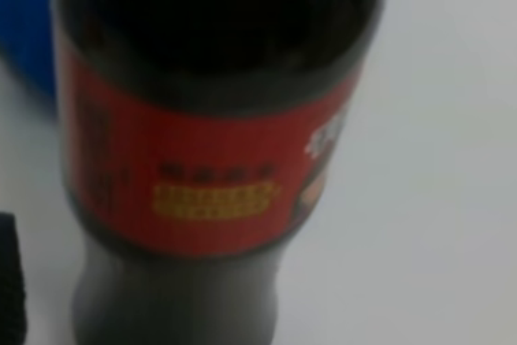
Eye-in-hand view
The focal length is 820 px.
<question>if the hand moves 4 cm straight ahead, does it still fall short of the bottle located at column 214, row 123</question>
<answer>No.</answer>
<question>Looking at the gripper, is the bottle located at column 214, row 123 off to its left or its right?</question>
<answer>Left.</answer>
